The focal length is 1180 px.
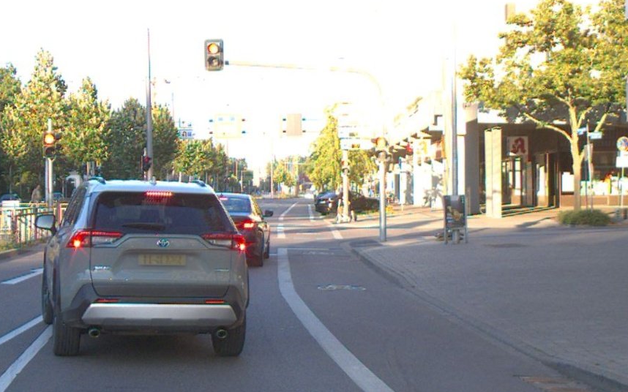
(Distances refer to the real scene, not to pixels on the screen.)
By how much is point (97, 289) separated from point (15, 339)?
263 cm

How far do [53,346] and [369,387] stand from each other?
379 centimetres

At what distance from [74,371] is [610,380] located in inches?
183

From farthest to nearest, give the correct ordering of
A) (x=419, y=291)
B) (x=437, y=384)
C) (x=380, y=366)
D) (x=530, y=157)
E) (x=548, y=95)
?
(x=530, y=157)
(x=548, y=95)
(x=419, y=291)
(x=380, y=366)
(x=437, y=384)

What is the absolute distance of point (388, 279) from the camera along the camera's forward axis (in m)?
22.0

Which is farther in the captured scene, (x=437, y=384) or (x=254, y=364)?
(x=254, y=364)

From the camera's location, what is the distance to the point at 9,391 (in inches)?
361

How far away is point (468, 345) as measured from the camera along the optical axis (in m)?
13.1

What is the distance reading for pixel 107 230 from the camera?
10490 mm

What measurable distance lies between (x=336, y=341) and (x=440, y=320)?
2.68 metres

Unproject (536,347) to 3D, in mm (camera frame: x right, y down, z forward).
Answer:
(2314, 1512, 12608)

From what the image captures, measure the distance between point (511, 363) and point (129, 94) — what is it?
6215 cm

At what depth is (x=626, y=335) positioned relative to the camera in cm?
1307

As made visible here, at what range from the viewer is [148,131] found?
71.1 m

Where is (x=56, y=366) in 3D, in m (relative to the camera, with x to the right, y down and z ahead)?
(-2.32, 1.47, 10.52)

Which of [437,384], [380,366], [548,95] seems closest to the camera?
[437,384]

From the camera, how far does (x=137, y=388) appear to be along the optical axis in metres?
9.55

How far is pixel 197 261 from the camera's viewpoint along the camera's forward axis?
1058 cm

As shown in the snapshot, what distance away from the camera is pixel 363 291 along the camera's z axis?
19.4 m

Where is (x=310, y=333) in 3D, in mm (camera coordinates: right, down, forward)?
(-48, 1521, 13718)

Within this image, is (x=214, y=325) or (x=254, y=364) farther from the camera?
(x=254, y=364)

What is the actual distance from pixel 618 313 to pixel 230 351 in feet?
19.5
